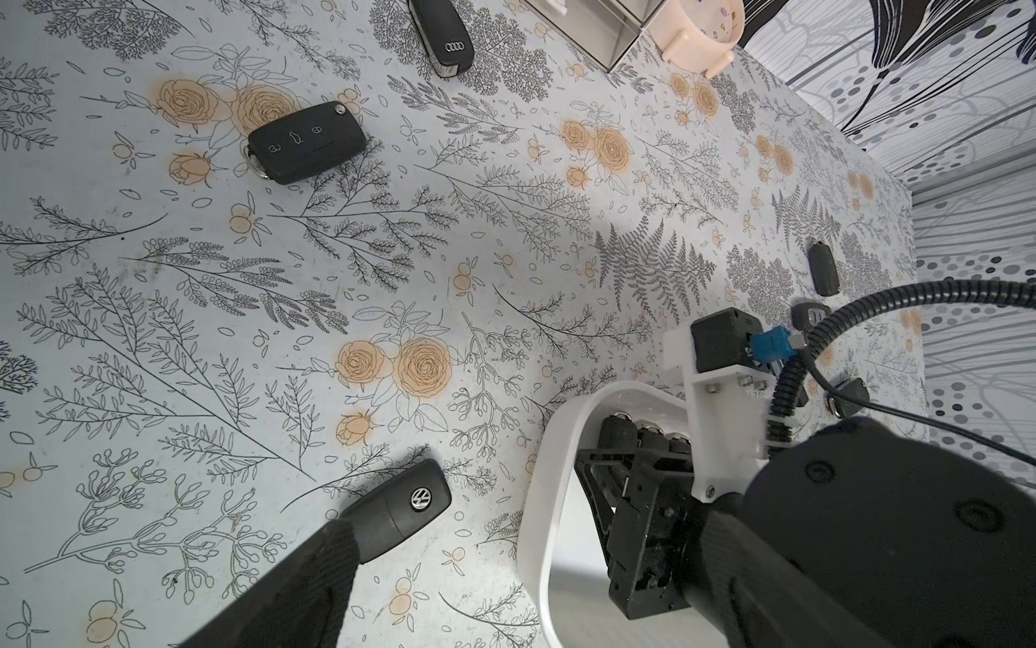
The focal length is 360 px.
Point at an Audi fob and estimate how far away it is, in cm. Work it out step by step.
Pixel: (437, 21)
Opposite edges: (423, 41), (464, 24)
Apparent span = √((464 − 423)² + (41 − 24)²) = 44 px
Real span ≈ 3.5 cm
Depth = focal length × real span ÷ apparent span = 360 × 3.5 ÷ 44 = 28.6 cm
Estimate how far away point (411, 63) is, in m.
0.283
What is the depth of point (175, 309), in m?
0.204
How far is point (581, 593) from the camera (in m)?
0.276
